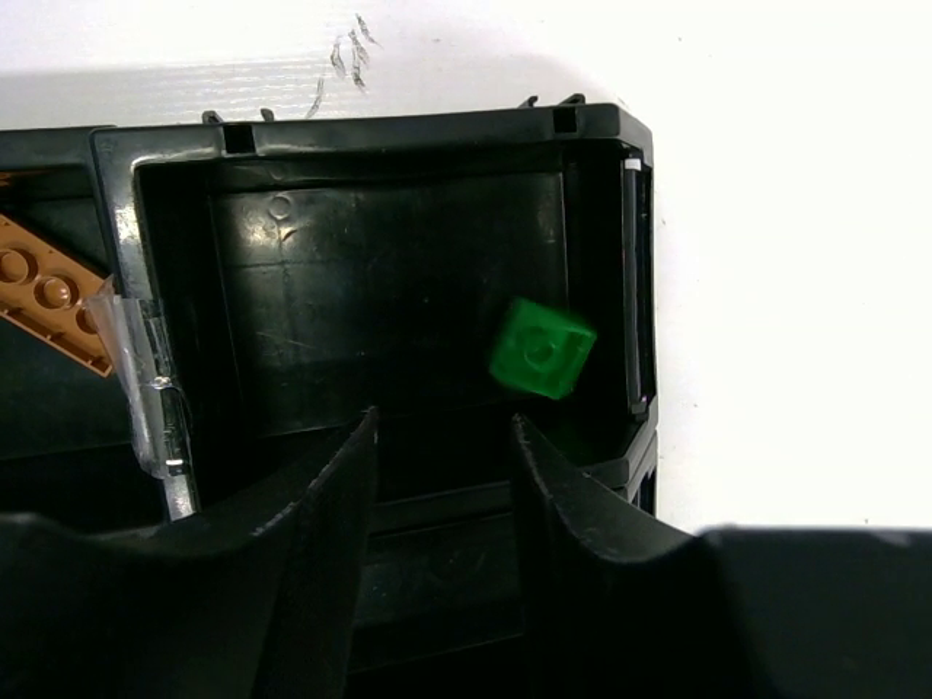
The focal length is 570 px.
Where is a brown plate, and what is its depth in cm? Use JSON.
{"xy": [51, 291], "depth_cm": 20.9}
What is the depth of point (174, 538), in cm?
6.8
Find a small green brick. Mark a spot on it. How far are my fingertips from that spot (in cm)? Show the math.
Where the fingertips would meet: pixel (441, 421), depth ≈ 14.9 cm
Small green brick: pixel (542, 348), depth ≈ 22.3 cm
Ahead = object depth - fingertip depth = 22.3 - 14.9 = 7.4 cm
Right of the fingertips ≈ 3.6 cm
Down from the fingertips ≈ -1.9 cm
Distance = √(ahead² + right² + down²) = √(7.4² + 3.6² + (-1.9)²) = 8.4 cm
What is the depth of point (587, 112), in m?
0.16
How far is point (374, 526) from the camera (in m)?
0.17
